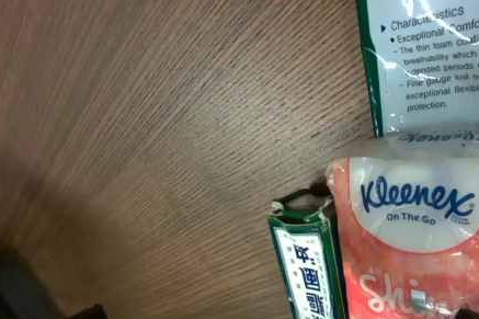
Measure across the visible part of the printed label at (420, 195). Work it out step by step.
Real span ≈ 2.4 cm
Opposite edges: (420, 161), (420, 252)
Span in pixels = 252 - 161 = 91 px
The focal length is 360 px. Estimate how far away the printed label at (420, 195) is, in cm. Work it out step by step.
Depth = focal length × real span / span in pixels = 360 × 2.4 / 91 = 9.5 cm
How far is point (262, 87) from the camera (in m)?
0.15
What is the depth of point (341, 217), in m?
0.11
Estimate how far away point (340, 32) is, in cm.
12.6
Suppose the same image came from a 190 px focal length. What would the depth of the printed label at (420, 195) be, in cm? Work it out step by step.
Depth = focal length × real span / span in pixels = 190 × 2.4 / 91 = 5.0 cm
